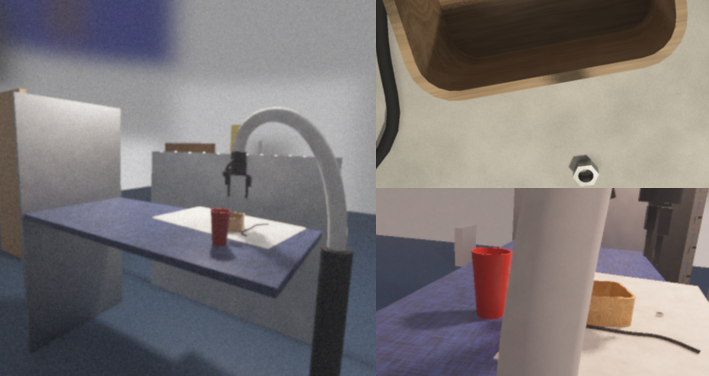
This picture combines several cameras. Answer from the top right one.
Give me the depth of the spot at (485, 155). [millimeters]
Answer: Roughly 237 millimeters.
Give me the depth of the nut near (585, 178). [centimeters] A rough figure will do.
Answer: Roughly 24 centimeters.
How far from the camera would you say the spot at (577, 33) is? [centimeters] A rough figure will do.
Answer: Roughly 21 centimeters.
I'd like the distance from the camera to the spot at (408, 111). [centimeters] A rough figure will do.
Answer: Roughly 23 centimeters.
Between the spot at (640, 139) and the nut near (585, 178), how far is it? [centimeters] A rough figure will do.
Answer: Roughly 4 centimeters.
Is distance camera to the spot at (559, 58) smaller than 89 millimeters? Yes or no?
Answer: No.
